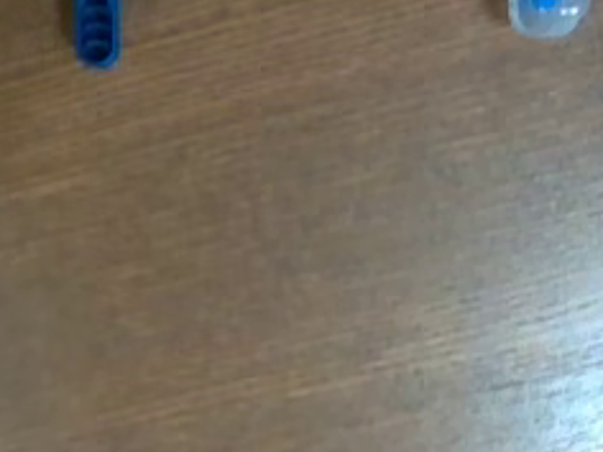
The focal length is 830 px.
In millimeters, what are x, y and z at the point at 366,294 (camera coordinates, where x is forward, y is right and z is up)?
(240, 18, -20)

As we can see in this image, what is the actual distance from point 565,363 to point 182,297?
0.375ft

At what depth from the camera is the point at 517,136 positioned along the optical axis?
0.23 metres

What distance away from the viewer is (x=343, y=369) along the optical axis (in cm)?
24.4

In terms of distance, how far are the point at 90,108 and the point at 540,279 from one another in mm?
136

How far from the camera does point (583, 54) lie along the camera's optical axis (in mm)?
233

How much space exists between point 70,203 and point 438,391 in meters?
0.12

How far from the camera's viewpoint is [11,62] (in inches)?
8.80

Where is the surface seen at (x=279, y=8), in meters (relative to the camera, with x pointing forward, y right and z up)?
(0.226, -0.006, 0.058)

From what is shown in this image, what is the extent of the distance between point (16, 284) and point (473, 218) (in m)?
0.13

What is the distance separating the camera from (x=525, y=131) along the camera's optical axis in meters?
0.23

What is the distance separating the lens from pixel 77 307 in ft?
0.77

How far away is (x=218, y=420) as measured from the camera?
0.24m

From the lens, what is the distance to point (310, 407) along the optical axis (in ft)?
0.80

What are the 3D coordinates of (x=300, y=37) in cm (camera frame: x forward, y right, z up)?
(22.7, -0.1, 5.1)

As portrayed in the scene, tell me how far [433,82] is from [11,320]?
137 millimetres

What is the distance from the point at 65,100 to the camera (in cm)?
22.6

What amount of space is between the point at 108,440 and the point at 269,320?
61 millimetres
